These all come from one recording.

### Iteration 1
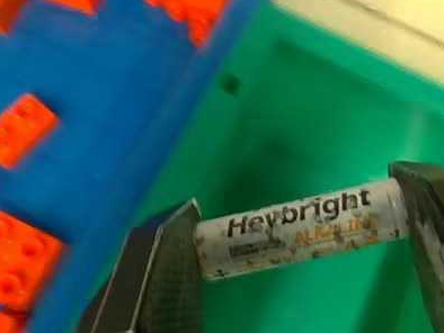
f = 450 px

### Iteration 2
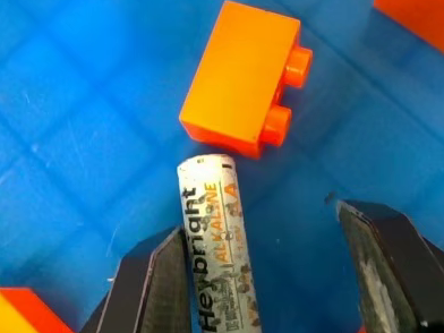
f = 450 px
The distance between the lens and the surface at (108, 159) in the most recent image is 12 centimetres.
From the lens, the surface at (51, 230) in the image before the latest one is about 19 centimetres away.
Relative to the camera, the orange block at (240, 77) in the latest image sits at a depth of 11 centimetres.
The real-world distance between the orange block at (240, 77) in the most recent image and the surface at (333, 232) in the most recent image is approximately 4 centimetres.
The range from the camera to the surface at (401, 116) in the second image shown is 12 centimetres.
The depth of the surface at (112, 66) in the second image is 13 centimetres.
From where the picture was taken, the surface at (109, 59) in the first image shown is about 21 centimetres away.
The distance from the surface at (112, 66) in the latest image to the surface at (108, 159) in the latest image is 3 centimetres.
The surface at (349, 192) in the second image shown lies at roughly 11 centimetres from the camera.
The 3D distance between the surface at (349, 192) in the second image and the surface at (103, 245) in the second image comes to 6 centimetres.
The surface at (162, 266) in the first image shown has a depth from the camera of 8 centimetres.
